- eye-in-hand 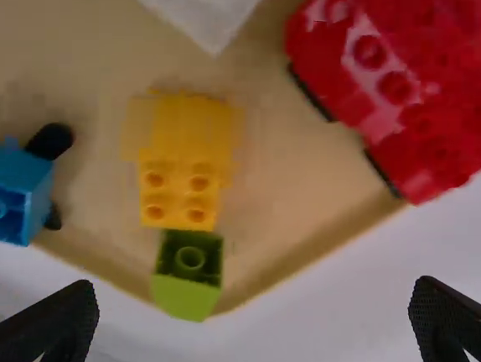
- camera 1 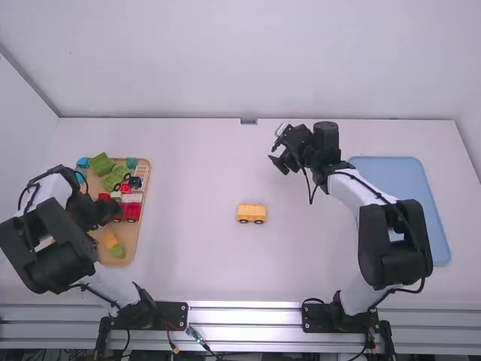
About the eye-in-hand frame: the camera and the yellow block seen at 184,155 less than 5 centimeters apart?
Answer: No
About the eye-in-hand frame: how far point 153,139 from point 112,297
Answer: 13.1 centimeters
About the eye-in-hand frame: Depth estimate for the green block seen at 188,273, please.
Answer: 15.3 centimeters
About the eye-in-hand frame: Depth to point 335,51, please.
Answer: 9.8 centimeters
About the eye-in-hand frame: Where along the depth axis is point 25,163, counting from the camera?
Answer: 13.9 centimeters
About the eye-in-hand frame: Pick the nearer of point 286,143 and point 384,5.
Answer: Point 384,5
